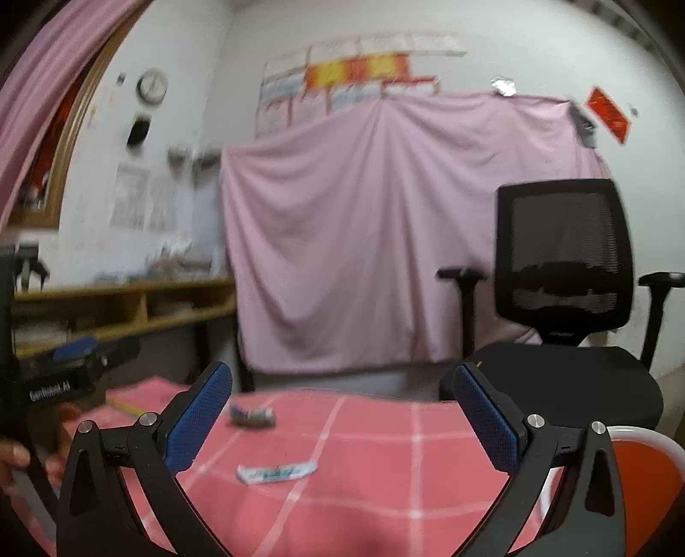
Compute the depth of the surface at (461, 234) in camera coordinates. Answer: 90.5 cm
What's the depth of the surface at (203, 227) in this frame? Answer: 123.0 cm
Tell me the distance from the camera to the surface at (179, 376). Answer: 112.0 cm
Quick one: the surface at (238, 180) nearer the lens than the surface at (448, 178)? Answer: no
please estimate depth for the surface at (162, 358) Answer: 102.0 cm
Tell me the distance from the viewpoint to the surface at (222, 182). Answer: 111.1 cm
